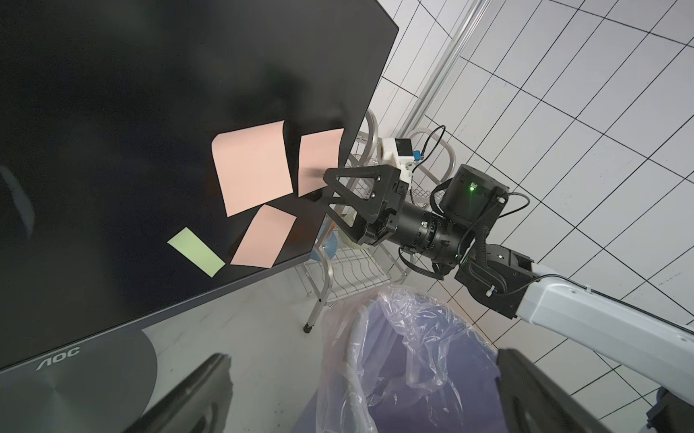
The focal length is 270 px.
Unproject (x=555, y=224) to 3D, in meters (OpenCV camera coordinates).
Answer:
(0.473, 0.016, 0.612)

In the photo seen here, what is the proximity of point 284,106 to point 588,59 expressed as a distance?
667 mm

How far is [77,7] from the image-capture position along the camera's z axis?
0.135 m

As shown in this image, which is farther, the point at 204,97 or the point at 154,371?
the point at 154,371

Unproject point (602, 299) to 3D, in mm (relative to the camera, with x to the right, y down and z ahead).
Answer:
(265, 81, 282)

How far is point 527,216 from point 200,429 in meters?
0.744

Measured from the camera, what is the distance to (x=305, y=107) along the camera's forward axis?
0.950 feet

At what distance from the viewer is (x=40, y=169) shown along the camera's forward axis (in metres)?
0.158

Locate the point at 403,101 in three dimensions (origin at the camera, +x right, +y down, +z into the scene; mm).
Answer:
(160, -305, 754)

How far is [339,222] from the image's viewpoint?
1.002ft

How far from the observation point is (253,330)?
51.9 centimetres

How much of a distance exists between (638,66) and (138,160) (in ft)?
2.647

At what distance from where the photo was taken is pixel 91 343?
9.39 inches

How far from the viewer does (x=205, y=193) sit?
0.249m

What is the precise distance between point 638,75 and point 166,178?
792mm

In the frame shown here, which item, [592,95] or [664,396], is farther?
[592,95]

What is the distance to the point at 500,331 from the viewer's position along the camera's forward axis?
710mm

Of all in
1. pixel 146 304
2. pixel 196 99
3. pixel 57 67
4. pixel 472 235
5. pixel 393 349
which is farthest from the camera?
pixel 393 349

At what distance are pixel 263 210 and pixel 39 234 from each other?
176 millimetres

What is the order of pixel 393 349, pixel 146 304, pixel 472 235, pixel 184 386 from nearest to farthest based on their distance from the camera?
pixel 184 386, pixel 146 304, pixel 472 235, pixel 393 349

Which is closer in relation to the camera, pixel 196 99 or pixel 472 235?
pixel 196 99

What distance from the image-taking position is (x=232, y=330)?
50.0cm
